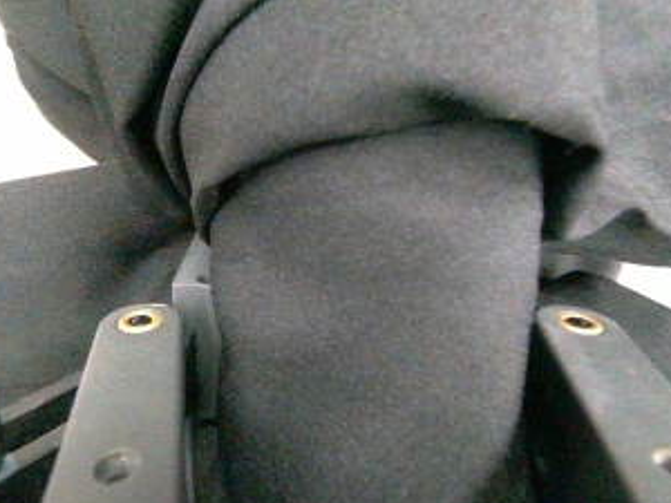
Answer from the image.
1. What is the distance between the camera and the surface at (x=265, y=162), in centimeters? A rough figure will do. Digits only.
7
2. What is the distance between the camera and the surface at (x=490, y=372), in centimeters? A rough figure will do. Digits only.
7
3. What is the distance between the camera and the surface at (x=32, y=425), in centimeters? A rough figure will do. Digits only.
7
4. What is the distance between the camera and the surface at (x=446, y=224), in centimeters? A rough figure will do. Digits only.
7
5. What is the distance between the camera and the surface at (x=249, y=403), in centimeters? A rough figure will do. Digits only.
7
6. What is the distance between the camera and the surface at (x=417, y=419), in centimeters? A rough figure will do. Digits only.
7
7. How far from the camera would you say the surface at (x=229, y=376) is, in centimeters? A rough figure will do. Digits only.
8
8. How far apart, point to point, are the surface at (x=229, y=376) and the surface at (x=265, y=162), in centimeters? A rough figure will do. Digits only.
3
